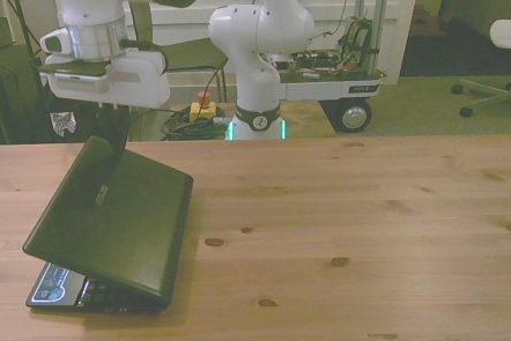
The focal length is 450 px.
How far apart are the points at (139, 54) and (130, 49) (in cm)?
1.7
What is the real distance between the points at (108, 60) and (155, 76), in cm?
7.5
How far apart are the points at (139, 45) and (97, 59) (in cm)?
6.5
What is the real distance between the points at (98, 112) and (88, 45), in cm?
12.9
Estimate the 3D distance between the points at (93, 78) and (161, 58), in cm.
11.7
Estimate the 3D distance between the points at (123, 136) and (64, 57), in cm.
15.8
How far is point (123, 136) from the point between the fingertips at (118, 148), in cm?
2.6
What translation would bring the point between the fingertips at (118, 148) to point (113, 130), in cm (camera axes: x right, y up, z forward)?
-0.2, 2.8, -3.5
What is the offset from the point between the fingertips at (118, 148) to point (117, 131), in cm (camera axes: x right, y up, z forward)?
0.4, 2.6, -3.7
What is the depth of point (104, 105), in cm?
71.6
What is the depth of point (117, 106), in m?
0.707
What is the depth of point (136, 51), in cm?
64.7
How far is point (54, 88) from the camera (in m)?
0.726
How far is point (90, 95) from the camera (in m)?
0.706
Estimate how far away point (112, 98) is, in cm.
69.3
